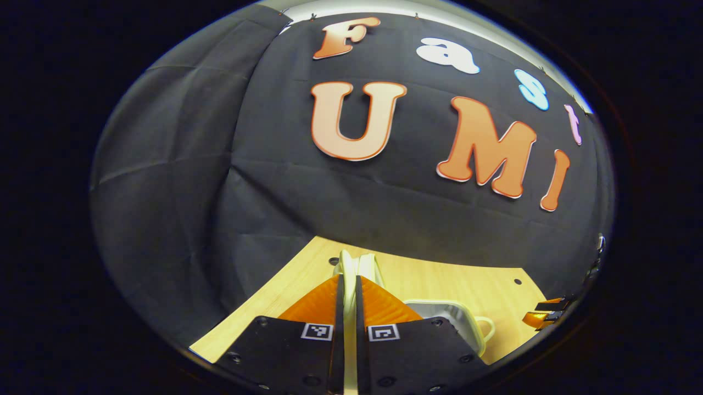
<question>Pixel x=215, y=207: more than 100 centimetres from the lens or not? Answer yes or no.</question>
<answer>No</answer>
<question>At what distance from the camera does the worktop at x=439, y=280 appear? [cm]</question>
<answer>Roughly 54 centimetres</answer>
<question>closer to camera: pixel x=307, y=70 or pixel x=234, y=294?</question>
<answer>Pixel x=307, y=70</answer>
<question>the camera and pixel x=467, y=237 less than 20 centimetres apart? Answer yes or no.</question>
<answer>No</answer>
